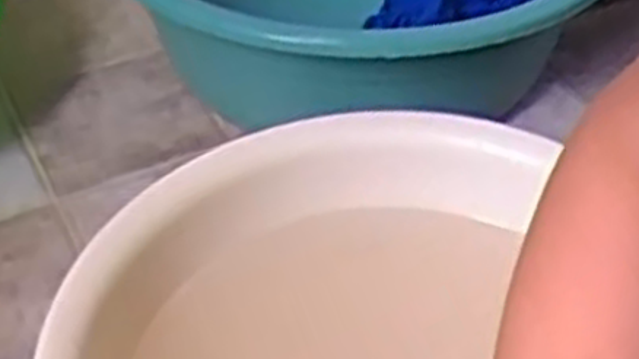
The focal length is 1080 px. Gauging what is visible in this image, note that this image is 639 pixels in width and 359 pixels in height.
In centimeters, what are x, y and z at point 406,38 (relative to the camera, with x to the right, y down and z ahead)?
(6.0, -9.7, 73.7)

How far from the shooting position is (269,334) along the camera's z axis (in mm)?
737

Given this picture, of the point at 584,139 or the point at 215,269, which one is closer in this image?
the point at 584,139

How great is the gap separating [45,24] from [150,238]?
0.467m

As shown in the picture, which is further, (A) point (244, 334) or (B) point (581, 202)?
(A) point (244, 334)

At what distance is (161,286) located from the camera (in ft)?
2.256

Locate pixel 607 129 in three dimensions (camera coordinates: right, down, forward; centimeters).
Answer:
(10.3, -1.8, 37.8)

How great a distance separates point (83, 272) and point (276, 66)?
0.707 ft

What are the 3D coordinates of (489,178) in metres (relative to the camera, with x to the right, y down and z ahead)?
(0.117, 0.000, 0.735)

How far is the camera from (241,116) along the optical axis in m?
0.880

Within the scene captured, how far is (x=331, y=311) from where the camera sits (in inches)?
29.62

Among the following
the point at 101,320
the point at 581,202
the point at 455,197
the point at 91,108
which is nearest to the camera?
the point at 581,202

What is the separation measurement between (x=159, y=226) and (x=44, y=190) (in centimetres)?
23.9

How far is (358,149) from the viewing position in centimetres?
73.2

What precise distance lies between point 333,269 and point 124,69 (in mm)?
359

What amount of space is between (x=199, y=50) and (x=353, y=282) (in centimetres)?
20.5

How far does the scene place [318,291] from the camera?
0.743 m

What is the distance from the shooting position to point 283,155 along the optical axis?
72.2 centimetres

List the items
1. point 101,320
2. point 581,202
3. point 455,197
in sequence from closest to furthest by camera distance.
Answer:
1. point 581,202
2. point 101,320
3. point 455,197

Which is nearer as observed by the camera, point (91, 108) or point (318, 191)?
point (318, 191)

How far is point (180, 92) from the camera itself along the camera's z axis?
0.980m

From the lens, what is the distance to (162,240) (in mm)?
682

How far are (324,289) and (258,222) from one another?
6.8 centimetres
